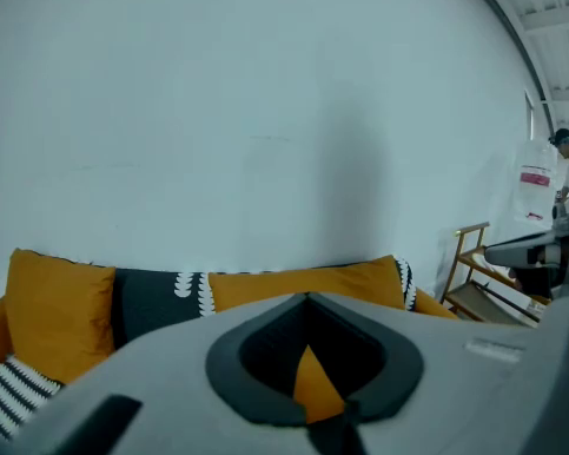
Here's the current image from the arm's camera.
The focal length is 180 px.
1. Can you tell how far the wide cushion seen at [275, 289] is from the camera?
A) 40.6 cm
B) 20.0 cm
A
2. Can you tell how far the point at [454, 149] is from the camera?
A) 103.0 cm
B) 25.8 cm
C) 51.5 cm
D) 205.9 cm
C
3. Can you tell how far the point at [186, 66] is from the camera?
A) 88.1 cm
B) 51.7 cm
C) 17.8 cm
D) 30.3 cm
D
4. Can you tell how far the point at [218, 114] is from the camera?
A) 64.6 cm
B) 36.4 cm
B
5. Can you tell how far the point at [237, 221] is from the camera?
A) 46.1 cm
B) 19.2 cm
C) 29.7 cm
A
